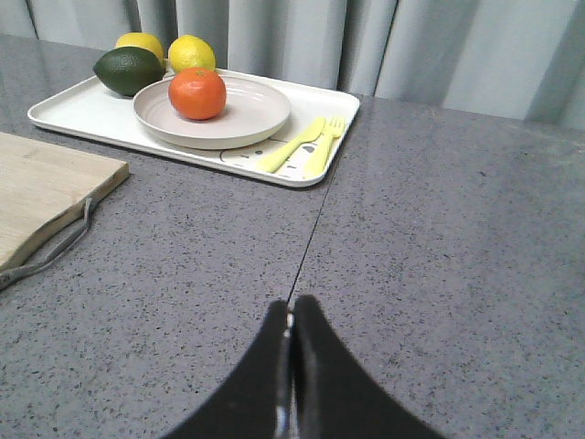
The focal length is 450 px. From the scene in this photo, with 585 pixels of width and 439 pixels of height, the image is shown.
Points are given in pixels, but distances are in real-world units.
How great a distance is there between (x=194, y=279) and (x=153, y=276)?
1.30 inches

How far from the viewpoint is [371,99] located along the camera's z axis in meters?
0.706

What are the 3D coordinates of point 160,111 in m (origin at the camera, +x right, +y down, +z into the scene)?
(-0.171, -0.130, 0.599)

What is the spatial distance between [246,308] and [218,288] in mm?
30

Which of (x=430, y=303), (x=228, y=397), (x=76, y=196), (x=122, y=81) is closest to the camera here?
(x=228, y=397)

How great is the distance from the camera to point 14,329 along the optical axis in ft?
1.030

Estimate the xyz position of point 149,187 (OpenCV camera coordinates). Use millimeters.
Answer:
(-145, -22, 465)

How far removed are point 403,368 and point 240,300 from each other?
0.421 ft

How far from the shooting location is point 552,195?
51.3 cm

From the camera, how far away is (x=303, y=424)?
72 millimetres

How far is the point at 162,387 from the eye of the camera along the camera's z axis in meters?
0.287

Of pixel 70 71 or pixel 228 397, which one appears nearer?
pixel 228 397

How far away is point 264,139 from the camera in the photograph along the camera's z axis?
21.32 inches

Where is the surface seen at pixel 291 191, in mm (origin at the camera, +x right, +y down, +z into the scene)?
(2, -18, 478)

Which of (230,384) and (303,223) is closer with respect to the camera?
(230,384)

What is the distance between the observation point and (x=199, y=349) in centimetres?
31.1

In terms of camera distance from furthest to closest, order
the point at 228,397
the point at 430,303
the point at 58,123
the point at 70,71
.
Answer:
the point at 70,71
the point at 58,123
the point at 430,303
the point at 228,397

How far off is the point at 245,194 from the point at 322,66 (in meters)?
0.337

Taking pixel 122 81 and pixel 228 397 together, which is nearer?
pixel 228 397

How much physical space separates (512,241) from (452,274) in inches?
3.49

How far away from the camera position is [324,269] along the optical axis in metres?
0.386

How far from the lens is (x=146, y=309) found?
33.6 centimetres

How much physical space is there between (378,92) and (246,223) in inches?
15.66
